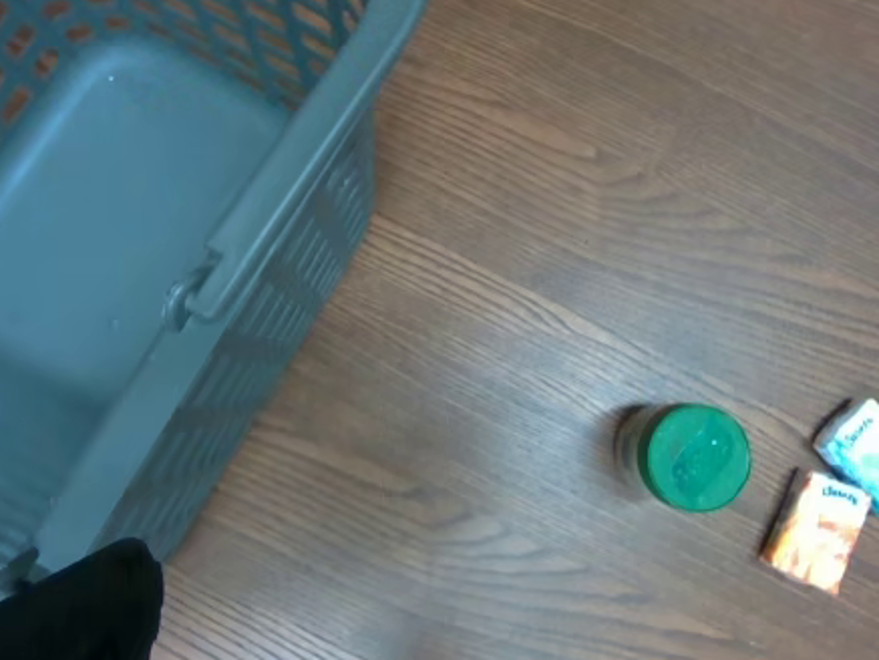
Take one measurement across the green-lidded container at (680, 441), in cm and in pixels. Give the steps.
True size ≈ 6.3 cm
Edge pixels: (682, 405), (682, 510)
Size in the image = 510 - 405 = 105 px
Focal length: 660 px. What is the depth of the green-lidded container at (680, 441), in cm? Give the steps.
Depth = focal length · true size / size in the image = 660 · 6.3 / 105 = 39.6 cm
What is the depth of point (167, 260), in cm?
46.2
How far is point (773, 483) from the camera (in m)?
0.483
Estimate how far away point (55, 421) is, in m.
0.444
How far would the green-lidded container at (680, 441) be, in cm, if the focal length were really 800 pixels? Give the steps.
Depth = focal length · true size / size in the image = 800 · 6.3 / 105 = 48.0 cm
